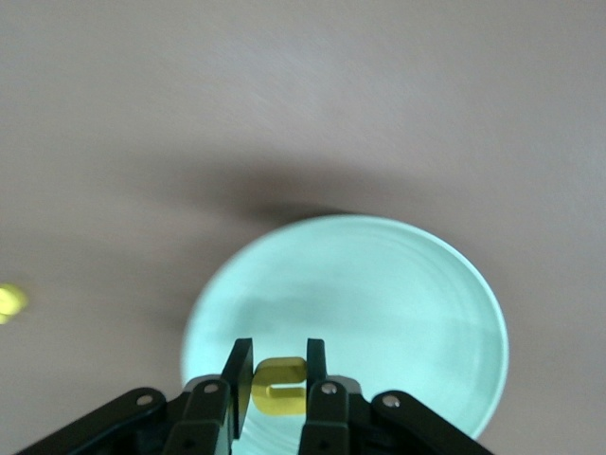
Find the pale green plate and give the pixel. (397, 284)
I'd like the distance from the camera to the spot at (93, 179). 22.1 centimetres
